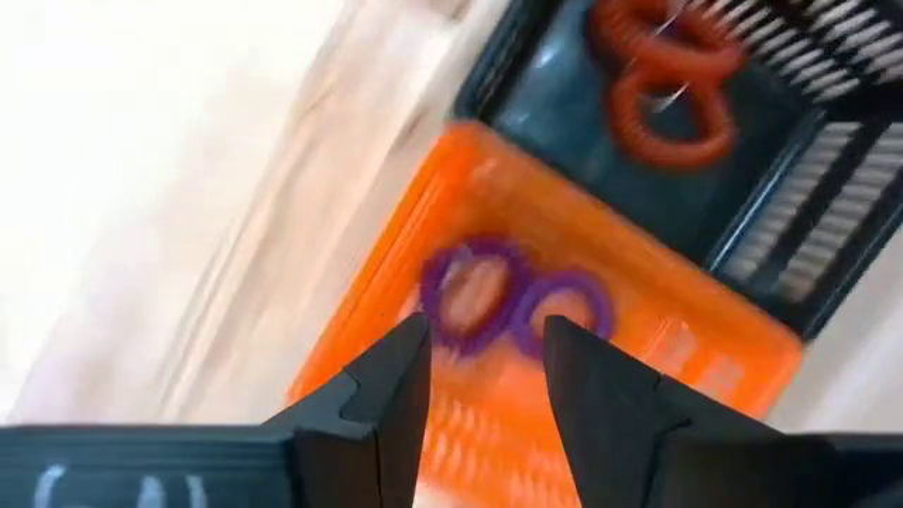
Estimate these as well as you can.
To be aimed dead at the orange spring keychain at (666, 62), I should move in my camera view up.
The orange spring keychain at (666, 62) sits 20 cm from the camera.
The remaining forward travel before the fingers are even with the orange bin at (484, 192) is 10 cm.
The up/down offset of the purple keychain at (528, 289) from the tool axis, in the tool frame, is 3 cm down.
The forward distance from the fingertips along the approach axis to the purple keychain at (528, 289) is 9 cm.
